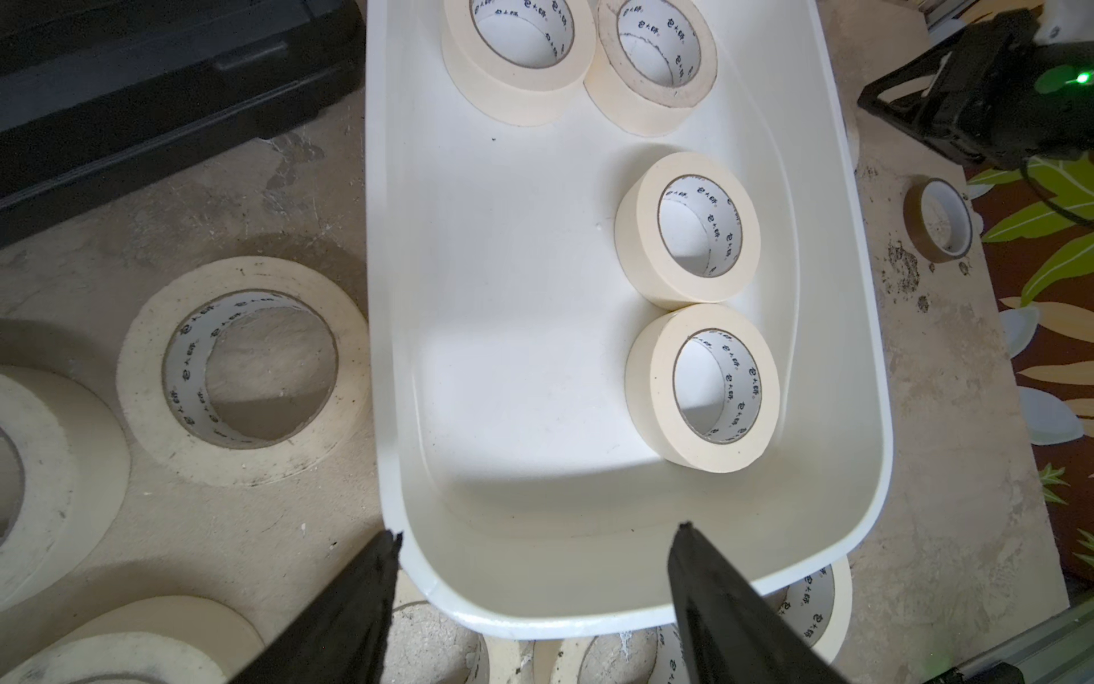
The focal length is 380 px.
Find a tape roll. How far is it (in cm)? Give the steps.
Pixel: (176, 426)
Edge pixels: (243, 257), (243, 484)
Apparent size = 484 - 257 = 227 px
Actual size ≈ 11.3 cm
Depth = focal length · actual size / apparent size = 380 · 11.3 / 227 = 18.9 cm
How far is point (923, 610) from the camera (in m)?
0.365
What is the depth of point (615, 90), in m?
0.311
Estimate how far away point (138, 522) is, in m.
0.209
